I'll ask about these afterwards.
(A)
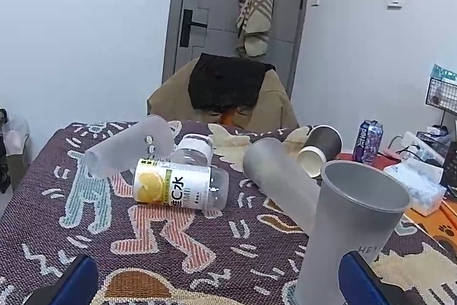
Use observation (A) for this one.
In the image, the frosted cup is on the right.
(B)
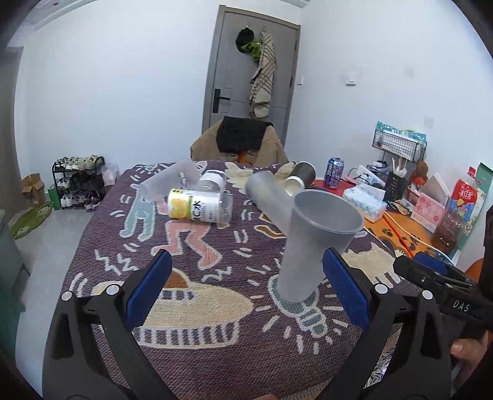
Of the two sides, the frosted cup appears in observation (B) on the right.
